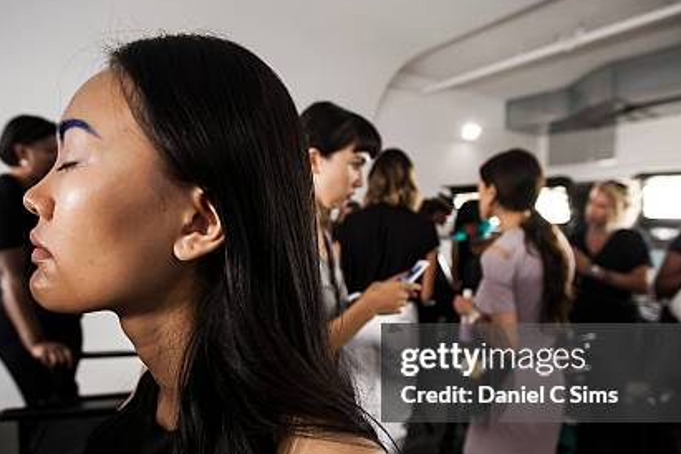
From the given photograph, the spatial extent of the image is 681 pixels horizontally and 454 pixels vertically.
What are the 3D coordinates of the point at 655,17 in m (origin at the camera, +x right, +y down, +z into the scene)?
(2.50, -1.67, 4.17)

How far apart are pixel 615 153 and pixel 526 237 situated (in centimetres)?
566

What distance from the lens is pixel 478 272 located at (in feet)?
7.58

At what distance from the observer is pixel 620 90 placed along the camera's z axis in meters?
5.62

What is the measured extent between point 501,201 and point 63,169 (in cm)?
154

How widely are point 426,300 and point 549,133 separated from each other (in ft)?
20.0

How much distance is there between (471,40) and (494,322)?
3907mm

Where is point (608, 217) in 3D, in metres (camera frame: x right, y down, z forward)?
(1.66, -0.04, 3.12)

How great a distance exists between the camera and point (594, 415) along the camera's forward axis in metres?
2.31

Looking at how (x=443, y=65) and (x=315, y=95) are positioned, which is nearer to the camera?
(x=315, y=95)

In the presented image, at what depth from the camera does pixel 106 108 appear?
514 mm

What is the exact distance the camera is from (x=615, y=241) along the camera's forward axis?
292 centimetres

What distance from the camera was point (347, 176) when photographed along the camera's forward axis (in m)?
1.43

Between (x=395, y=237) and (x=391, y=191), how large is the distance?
0.79ft

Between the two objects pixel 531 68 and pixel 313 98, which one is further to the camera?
pixel 531 68

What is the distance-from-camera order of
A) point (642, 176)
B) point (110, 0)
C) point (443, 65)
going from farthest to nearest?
point (443, 65) > point (642, 176) > point (110, 0)

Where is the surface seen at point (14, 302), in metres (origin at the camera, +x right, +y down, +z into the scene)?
(-1.12, 0.26, 1.46)

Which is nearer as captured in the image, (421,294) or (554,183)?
(421,294)

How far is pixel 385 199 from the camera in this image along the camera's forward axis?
2.01m

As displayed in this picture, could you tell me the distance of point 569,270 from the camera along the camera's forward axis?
1.67m

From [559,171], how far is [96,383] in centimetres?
679

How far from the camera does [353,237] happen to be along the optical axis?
6.20 ft

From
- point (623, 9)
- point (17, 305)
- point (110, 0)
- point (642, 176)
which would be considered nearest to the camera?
point (17, 305)
